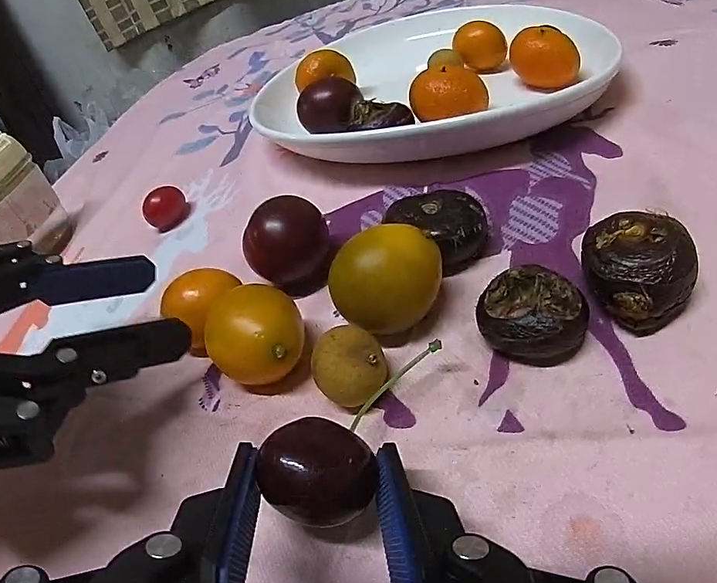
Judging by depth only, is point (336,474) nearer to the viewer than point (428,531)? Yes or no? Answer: No.
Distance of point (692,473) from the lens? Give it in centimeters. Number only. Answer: 9.9
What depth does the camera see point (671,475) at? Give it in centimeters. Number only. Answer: 10.2
